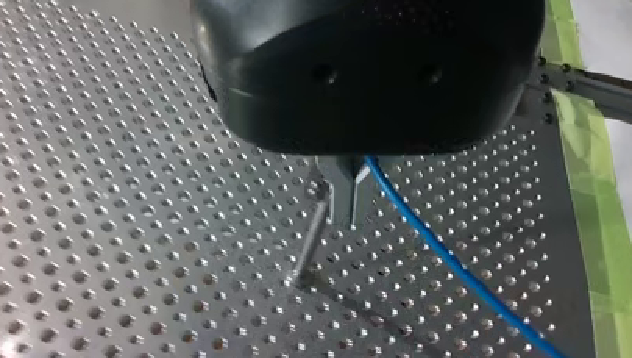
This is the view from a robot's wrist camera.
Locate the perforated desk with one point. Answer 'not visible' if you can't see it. (97, 182)
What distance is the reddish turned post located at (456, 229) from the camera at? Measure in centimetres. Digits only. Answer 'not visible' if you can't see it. not visible
